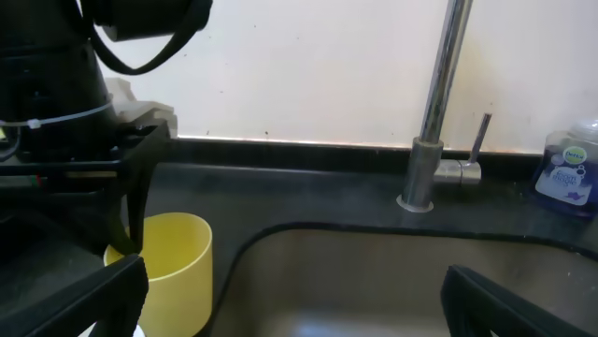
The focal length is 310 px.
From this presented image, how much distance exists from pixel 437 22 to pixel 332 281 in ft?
1.179

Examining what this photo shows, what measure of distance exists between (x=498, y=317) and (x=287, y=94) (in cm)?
43.1

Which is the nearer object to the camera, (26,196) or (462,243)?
(26,196)

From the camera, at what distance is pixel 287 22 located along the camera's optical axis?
42.5 cm

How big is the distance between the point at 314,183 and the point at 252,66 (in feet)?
0.643

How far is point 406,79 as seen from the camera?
44.4cm

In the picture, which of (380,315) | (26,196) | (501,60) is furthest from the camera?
(501,60)

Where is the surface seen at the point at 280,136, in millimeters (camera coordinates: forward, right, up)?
(499, -27, 57)

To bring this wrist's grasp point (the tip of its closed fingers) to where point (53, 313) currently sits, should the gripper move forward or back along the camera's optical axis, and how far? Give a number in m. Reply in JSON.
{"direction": "back", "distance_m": 0.036}

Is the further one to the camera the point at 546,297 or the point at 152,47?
the point at 152,47

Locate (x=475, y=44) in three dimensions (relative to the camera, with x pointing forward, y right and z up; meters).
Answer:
(0.414, 0.243, 0.173)

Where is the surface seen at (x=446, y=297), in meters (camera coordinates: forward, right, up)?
(0.094, 0.046, -0.039)

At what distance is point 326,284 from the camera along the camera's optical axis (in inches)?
11.92

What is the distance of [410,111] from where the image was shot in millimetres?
464

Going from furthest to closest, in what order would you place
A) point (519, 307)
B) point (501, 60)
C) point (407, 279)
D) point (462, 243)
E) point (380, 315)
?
point (501, 60) → point (462, 243) → point (407, 279) → point (380, 315) → point (519, 307)

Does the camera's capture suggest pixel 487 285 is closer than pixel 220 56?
Yes

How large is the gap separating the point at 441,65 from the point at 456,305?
316mm

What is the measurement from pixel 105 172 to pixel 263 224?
0.745ft

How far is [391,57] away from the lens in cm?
43.3

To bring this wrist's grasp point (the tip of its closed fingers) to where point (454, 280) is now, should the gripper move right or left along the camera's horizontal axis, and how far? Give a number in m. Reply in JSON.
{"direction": "right", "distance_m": 0.046}

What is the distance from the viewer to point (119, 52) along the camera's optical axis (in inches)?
18.22

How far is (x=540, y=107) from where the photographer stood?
0.442 meters

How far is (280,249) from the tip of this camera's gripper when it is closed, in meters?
0.251

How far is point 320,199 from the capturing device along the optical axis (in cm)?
42.0

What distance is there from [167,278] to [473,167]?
1.213ft

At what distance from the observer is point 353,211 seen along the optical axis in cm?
39.8

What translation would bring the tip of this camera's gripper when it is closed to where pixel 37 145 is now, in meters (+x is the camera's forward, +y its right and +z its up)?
(0.059, -0.135, 0.044)
